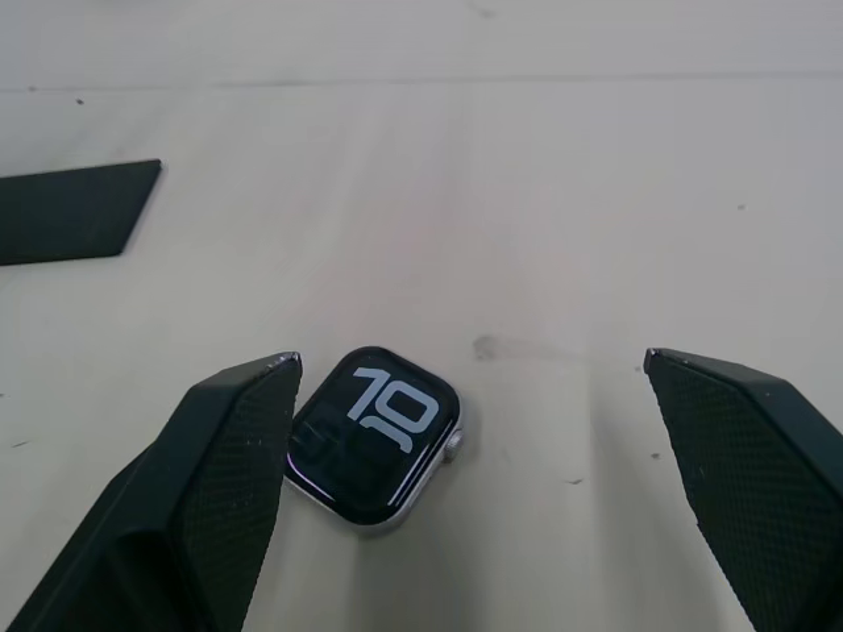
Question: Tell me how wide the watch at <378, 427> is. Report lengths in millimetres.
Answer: 34

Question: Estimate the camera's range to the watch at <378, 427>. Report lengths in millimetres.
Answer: 120

